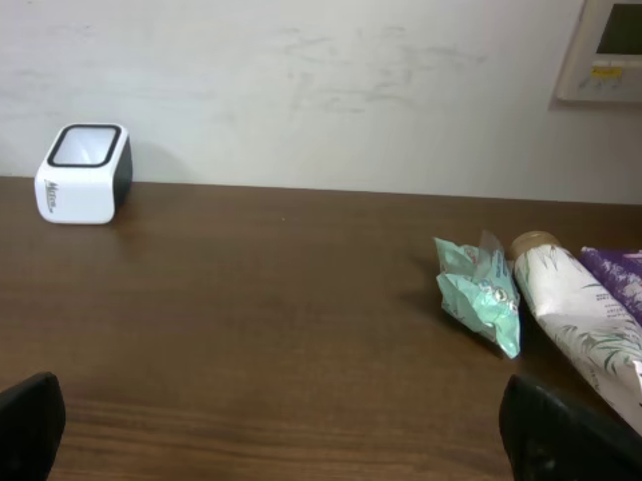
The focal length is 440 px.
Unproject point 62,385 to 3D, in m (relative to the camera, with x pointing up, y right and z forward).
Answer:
(-0.103, -0.184, 0.290)

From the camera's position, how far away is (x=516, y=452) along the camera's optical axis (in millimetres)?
93

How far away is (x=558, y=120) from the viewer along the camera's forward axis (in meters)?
0.603

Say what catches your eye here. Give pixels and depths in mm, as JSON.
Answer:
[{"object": "white patterned pouch", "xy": [581, 328], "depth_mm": 348}, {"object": "wall panel", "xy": [638, 47], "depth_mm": 562}, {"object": "teal packet", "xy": [478, 291], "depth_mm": 364}]

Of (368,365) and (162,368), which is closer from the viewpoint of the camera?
(162,368)

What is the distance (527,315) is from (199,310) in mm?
298

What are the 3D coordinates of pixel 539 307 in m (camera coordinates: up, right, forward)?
(-0.057, 0.182, 0.383)

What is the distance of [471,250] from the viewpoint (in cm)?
42.4

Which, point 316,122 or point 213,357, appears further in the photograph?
point 316,122

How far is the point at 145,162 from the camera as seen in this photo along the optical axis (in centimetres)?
59.8

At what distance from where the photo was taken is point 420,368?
0.344m

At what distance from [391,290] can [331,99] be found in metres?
0.278

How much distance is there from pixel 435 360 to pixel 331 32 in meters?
0.401

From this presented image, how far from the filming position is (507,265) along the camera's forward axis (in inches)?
17.44

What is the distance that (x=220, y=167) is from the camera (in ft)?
1.997

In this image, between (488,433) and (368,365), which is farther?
(368,365)

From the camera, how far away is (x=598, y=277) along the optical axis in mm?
418

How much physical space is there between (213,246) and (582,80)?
50.2 cm
